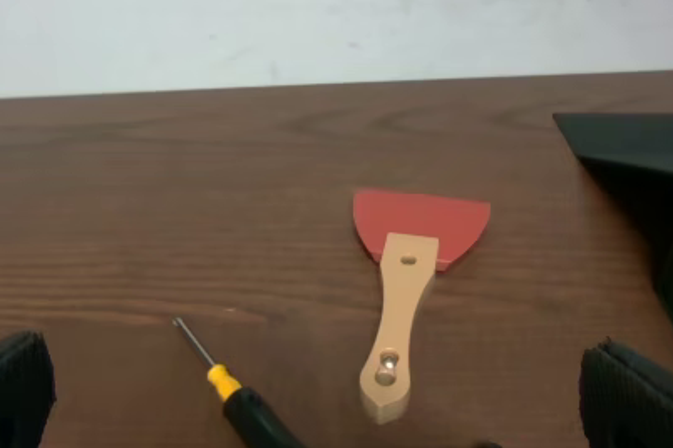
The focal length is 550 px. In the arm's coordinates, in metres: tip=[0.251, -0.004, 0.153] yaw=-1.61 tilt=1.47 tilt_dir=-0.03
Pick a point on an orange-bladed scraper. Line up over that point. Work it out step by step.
Orange-bladed scraper: pixel (419, 229)
Going straight down, the gripper lands: below the image
Gap right in the image ≈ 0.058 m
Gap up in the image ≈ 0.227 m
Image right, in the arm's axes = (cos(yaw), sin(yaw)) = (cos(-1.61), sin(-1.61)) = (-0.039, -0.999)
Image up, in the arm's axes = (-sin(yaw), cos(yaw)) = (0.999, -0.039)
Move = gap right × image right + gap up × image up = 0.058 × (-0.039, -0.999) + 0.227 × (0.999, -0.039) = (0.225, -0.067) m
Goal = tip + move = (0.251, -0.004) + (0.225, -0.067) = (0.476, -0.071) m
Length of the move = √(0.225² + (-0.067)²) = 0.235 m
Lined up before moving (within 0.02 m)? 0.235 ≥ 0.02, so no
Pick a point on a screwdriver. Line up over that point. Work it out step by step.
Screwdriver: pixel (273, 447)
Going straight down, the gripper lands: below the image
Gap right in the image ≈ -0.027 m
Gap up in the image ≈ 0.078 m
Image right, in the arm's axes = (cos(yaw), sin(yaw)) = (cos(-1.61), sin(-1.61)) = (-0.039, -0.999)
Image up, in the arm's axes = (-sin(yaw), cos(yaw)) = (0.999, -0.039)
Move = gap right × image right + gap up × image up = -0.027 × (-0.039, -0.999) + 0.078 × (0.999, -0.039) = (0.079, 0.024) m
Goal = tip + move = (0.251, -0.004) + (0.079, 0.024) = (0.330, 0.020) m
Length of the move = √(0.079² + 0.024²) = 0.083 m
Lined up before moving (within 0.02 m)? 0.083 ≥ 0.02, so no
